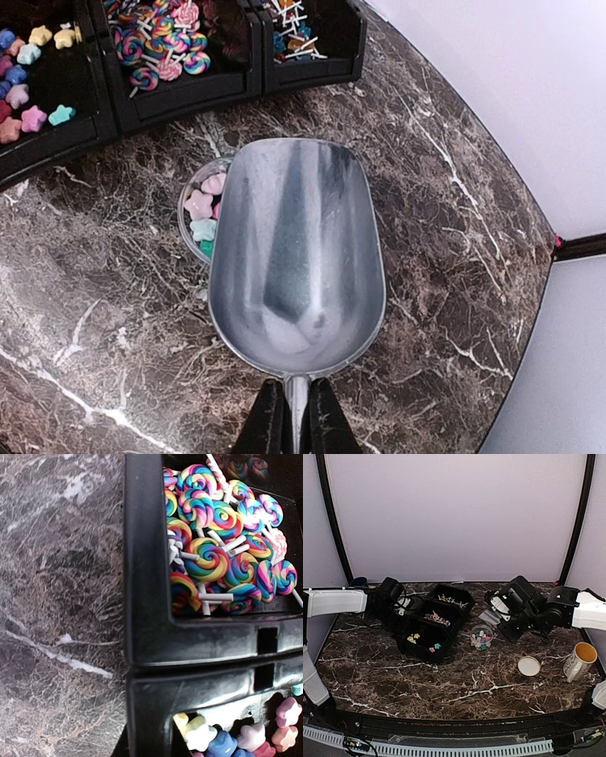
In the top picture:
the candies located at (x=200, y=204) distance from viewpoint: 9.7 inches
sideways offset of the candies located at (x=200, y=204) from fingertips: left: 2.9 inches
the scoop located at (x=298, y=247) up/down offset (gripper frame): up: 1.0 inches
